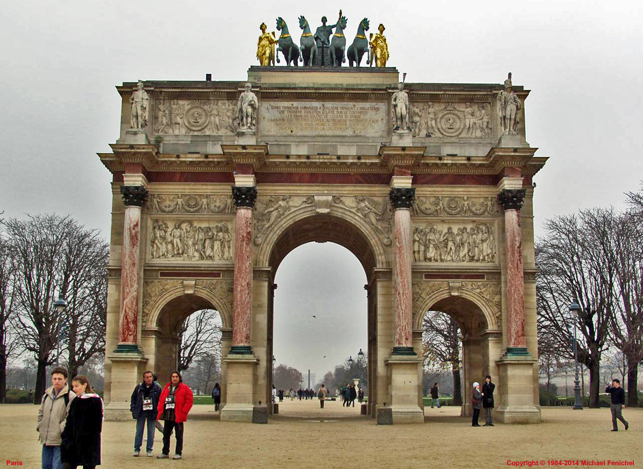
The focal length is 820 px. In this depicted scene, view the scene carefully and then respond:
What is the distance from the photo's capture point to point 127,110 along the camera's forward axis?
31.2 metres

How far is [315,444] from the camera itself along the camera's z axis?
1889 centimetres

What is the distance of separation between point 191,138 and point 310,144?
14.6 ft

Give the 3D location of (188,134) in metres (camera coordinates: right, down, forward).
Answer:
(-5.03, -3.76, 31.06)

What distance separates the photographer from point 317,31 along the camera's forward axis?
3331 centimetres

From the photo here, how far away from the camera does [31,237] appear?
50.5 metres

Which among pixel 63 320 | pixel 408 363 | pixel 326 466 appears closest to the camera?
pixel 326 466

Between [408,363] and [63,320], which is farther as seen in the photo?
[63,320]

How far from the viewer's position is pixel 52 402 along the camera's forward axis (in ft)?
32.6

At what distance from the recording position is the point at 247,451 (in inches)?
667

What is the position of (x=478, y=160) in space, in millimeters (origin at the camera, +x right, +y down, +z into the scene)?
(5780, -2723, 30250)

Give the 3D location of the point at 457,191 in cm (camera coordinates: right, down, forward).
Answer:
(506, -158, 3067)

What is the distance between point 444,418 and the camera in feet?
104

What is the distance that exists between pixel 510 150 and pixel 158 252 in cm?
1325

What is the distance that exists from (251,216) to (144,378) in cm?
1402

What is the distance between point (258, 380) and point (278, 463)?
47.6ft

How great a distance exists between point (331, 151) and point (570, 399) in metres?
32.3

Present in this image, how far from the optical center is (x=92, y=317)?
5097cm

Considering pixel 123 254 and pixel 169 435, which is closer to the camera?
pixel 169 435

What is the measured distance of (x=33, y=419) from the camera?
27.4 m

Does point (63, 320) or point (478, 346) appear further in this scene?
point (63, 320)

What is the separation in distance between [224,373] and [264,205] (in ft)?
20.6

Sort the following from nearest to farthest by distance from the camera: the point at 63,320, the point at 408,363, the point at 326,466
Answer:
the point at 326,466 < the point at 408,363 < the point at 63,320
